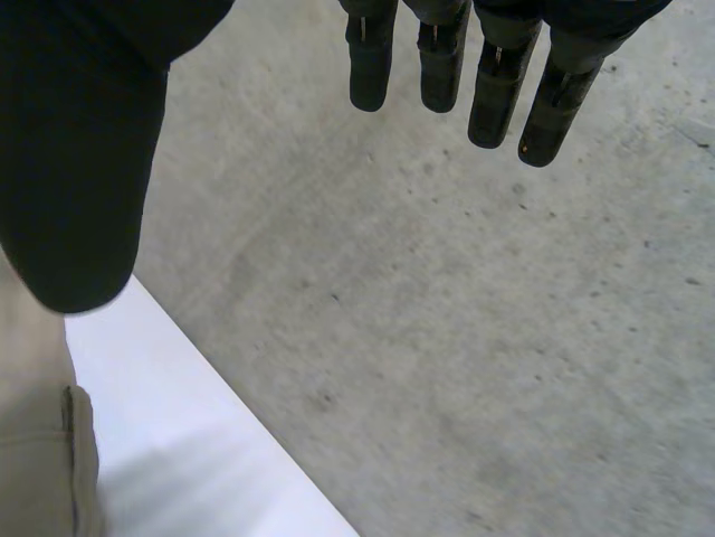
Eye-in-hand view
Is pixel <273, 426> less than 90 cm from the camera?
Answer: yes
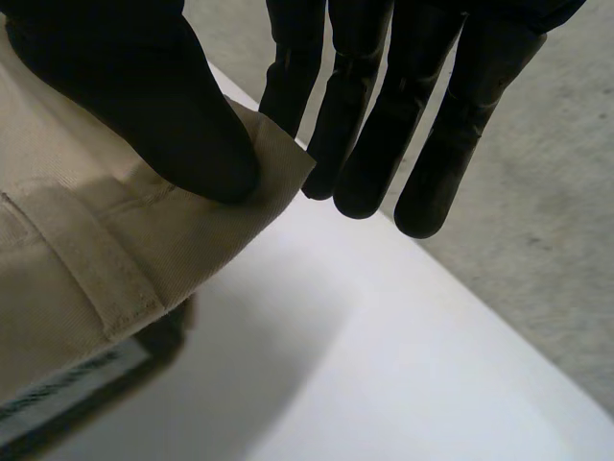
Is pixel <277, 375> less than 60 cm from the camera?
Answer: yes
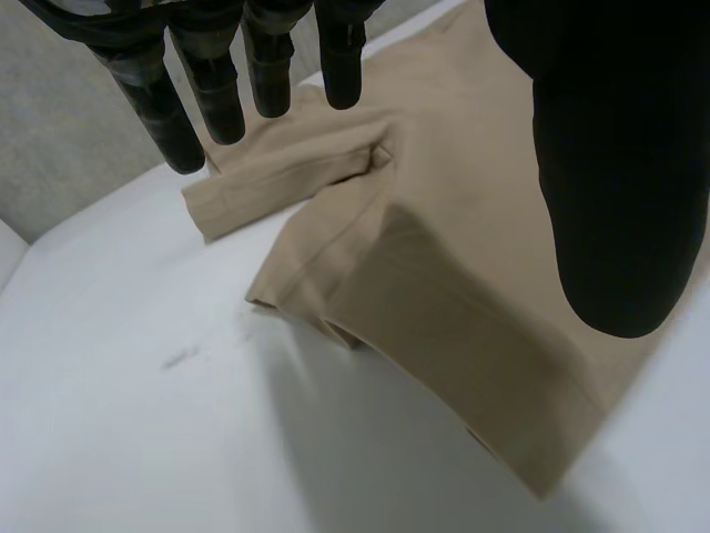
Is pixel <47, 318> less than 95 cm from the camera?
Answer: yes
